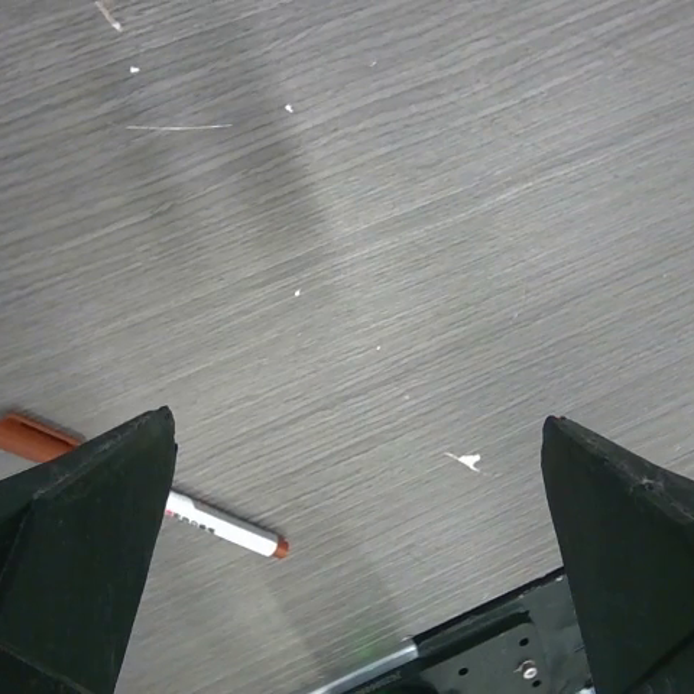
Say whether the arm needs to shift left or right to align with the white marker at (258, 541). left
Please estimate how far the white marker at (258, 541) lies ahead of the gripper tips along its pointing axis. roughly 3.8 centimetres
